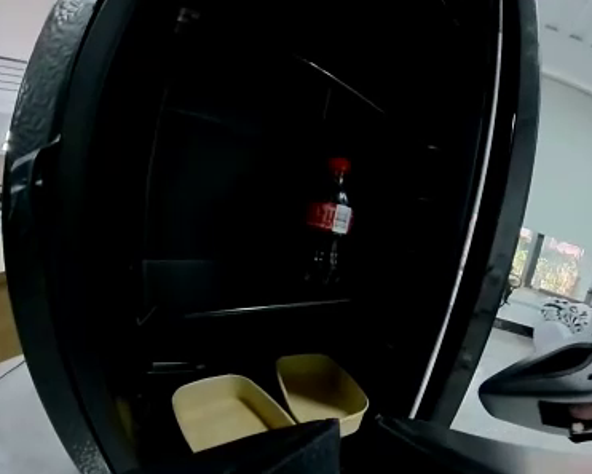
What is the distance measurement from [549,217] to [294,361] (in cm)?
219.2

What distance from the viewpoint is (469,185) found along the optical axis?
0.739 ft

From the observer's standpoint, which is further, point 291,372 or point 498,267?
point 291,372

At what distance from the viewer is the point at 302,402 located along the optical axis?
0.960ft

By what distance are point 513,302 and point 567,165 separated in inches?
49.23

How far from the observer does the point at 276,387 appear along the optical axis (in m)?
0.296

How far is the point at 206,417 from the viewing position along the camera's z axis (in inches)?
9.88

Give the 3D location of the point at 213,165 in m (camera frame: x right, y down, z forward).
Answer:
(-0.118, -0.103, 0.357)

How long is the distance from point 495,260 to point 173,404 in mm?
390

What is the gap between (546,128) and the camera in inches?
50.16

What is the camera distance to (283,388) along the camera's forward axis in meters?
0.281

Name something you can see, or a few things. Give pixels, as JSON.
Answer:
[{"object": "open fridge", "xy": [71, 211]}]

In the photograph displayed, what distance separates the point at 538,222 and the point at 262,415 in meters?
2.215

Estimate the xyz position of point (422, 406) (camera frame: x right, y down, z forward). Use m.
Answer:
(0.159, 0.220, 0.234)

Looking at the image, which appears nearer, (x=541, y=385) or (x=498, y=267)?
(x=541, y=385)

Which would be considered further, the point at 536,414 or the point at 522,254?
the point at 522,254

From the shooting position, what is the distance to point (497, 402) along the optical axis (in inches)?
3.73

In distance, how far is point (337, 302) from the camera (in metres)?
0.208
